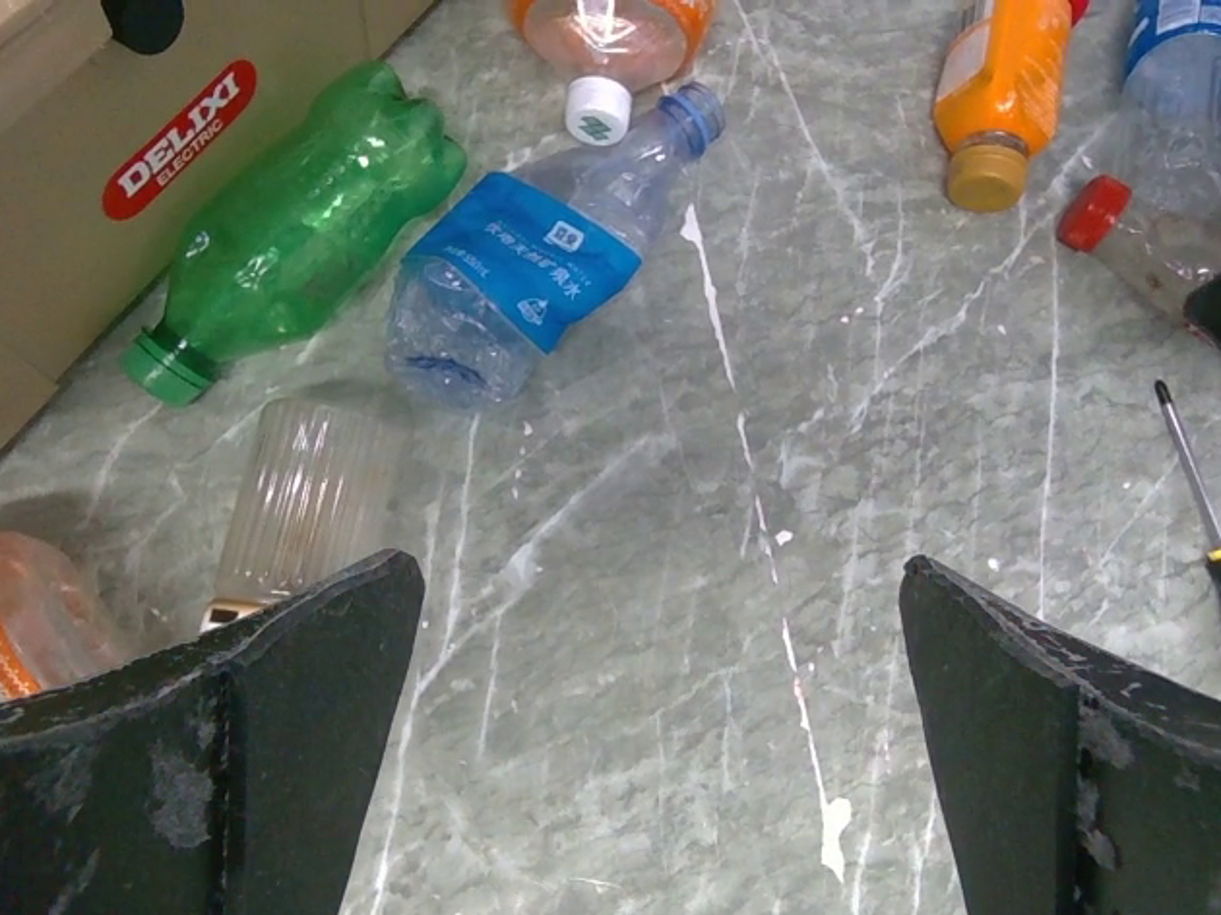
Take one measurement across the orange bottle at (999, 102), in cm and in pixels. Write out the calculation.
True size ≈ 6.6 cm
Opposite edges: (936, 94), (1059, 110)
Apparent size = sqrt((1059 - 936)^2 + (110 - 94)^2) = 124 px
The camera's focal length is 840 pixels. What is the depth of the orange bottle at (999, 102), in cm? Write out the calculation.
Distance from the camera = focal length * true size / apparent size = 840 * 6.6 / 124 = 44.7 cm
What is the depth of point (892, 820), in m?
0.37
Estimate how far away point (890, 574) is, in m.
0.40
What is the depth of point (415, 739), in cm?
33.5
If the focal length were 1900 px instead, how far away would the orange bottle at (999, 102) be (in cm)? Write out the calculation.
Distance from the camera = focal length * true size / apparent size = 1900 * 6.6 / 124 = 101.1 cm
